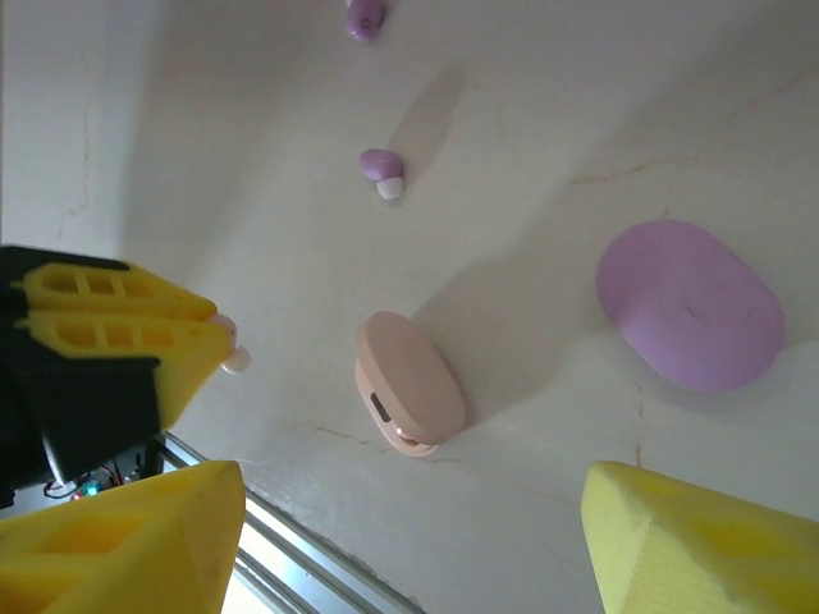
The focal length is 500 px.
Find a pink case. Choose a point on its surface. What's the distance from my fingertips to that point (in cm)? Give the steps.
Where the fingertips would meet: at (414, 486), depth ≈ 9.4 cm
Pink case: at (410, 383), depth ≈ 19.5 cm
Forward = object depth − fingertip depth = 19.5 − 9.4 = 10.1 cm
Right of the fingertips ≈ 0.0 cm
Down from the fingertips ≈ -0.4 cm
Distance = √(forward² + right² + down²) = √(10.1² + 0.0² + (-0.4)²) = 10.1 cm
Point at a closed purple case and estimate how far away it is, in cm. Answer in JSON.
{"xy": [691, 306], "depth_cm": 15.3}
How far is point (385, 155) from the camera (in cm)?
23.5
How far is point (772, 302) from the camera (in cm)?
14.4
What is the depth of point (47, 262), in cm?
16.8
